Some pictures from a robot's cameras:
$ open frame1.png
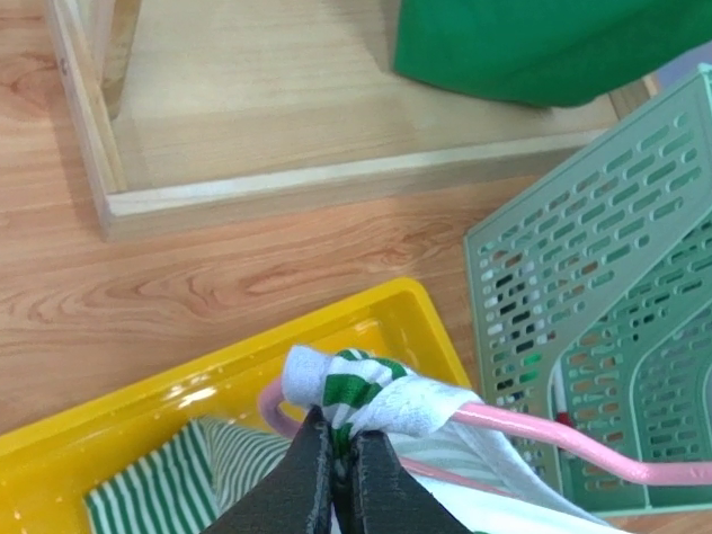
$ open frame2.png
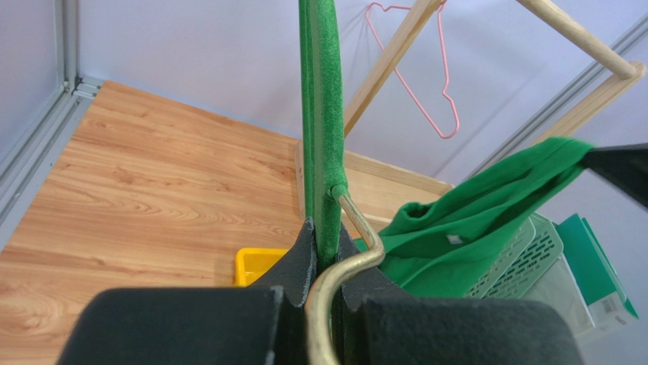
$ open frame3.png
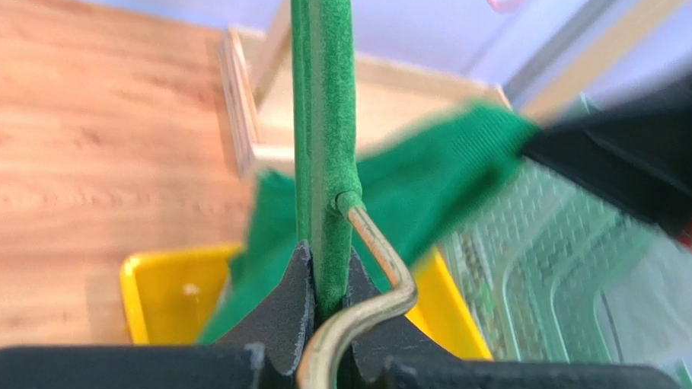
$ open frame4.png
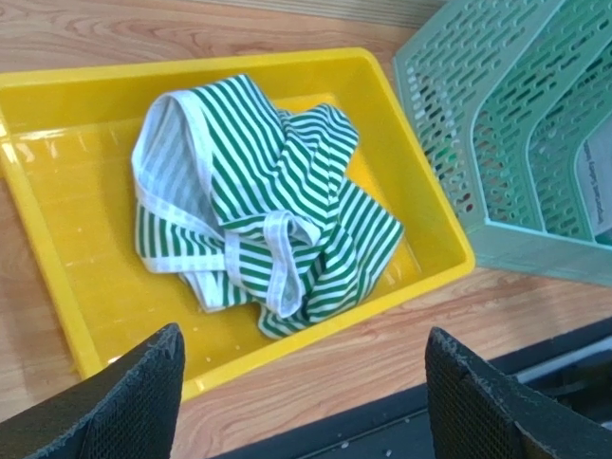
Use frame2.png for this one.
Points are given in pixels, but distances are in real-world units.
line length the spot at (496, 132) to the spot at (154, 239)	100.3 centimeters
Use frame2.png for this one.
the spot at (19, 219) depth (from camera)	48.0 centimeters
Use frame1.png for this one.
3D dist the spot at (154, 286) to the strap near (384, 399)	43.4 centimeters
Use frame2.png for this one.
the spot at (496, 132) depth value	104.7 centimeters
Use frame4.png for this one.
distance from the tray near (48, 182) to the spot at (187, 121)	11.9 centimeters
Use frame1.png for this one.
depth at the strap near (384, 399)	14.6 centimeters
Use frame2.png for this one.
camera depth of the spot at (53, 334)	41.1 centimeters
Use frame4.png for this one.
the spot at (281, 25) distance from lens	66.7 centimeters
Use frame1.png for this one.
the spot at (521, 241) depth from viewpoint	60.2 centimeters
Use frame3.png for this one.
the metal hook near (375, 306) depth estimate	9.4 centimeters
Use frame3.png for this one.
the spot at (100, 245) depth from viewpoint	48.9 centimeters
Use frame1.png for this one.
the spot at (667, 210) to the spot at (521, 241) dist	15.4 centimeters
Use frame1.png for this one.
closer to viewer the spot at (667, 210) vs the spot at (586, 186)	the spot at (667, 210)
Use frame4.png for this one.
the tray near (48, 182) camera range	46.3 centimeters
